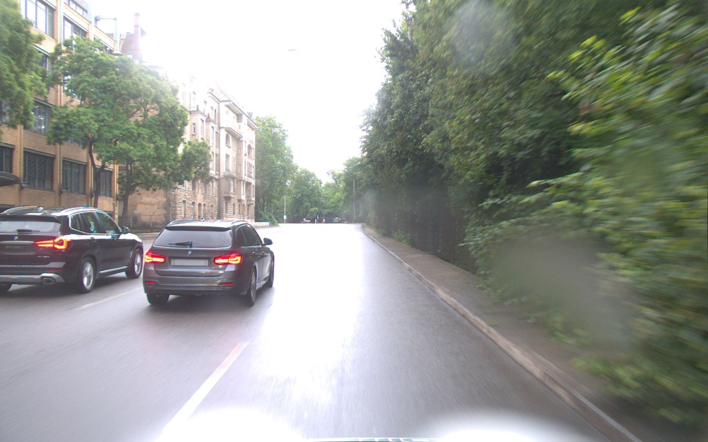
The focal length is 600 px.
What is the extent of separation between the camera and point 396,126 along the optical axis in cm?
2031

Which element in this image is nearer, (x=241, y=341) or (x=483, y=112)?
(x=241, y=341)

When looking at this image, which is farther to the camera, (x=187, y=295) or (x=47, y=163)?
(x=47, y=163)

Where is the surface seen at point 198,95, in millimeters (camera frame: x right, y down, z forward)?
(-20908, -15156, 77414)

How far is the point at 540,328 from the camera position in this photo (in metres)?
7.51

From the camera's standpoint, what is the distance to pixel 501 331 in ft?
24.6

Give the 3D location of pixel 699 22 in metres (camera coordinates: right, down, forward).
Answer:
(2.33, -1.27, 4.08)

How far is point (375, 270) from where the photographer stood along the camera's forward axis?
17422 mm

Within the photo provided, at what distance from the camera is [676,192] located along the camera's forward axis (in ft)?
11.8

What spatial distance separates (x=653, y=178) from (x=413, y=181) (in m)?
19.2

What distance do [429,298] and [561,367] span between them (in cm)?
571

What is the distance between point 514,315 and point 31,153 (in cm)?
4788

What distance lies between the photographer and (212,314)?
30.0ft

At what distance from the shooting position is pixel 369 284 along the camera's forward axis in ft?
45.3

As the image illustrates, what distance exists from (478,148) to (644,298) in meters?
6.26

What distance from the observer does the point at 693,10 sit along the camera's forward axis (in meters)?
3.96

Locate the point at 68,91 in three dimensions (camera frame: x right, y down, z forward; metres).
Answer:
(-26.48, -10.90, 54.06)

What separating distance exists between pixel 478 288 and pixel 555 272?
13.1ft

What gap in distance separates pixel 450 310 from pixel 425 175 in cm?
1385

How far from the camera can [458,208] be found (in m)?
14.3

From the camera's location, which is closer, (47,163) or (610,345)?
(610,345)

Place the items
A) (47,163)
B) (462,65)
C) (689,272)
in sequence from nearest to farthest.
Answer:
1. (689,272)
2. (462,65)
3. (47,163)

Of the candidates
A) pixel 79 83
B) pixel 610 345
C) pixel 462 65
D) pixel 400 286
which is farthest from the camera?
pixel 79 83
